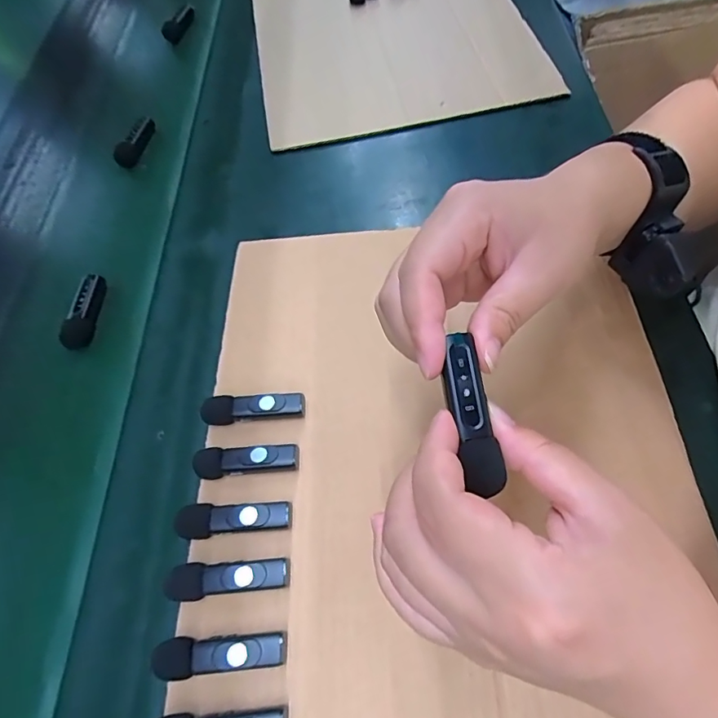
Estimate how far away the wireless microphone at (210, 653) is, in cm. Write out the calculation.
Opposite edges: (151, 662), (286, 643)
Actual size parallel to the image plane ≈ 7.0 cm
Apparent size = √((286 − 151)² + (662 − 643)²) = 136 px
Focal length ≈ 480 px
Depth = focal length × actual size / apparent size = 480 × 7.0 / 136 = 24.7 cm
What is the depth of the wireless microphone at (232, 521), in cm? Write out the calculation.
Opposite edges: (174, 524), (291, 513)
Actual size parallel to the image plane ≈ 6.9 cm
Apparent size = √((291 − 174)² + (524 − 513)²) = 118 px
Depth = focal length × actual size / apparent size = 480 × 6.9 / 118 = 28.1 cm
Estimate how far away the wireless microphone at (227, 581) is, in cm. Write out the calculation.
Opposite edges: (165, 584), (289, 574)
Actual size parallel to the image plane ≈ 6.8 cm
Apparent size = √((289 − 165)² + (584 − 574)²) = 124 px
Depth = focal length × actual size / apparent size = 480 × 6.8 / 124 = 26.3 cm
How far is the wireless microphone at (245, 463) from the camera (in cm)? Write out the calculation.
Opposite edges: (192, 464), (299, 459)
Actual size parallel to the image plane ≈ 6.6 cm
Apparent size = √((299 − 192)² + (464 − 459)²) = 107 px
Depth = focal length × actual size / apparent size = 480 × 6.6 / 107 = 29.6 cm
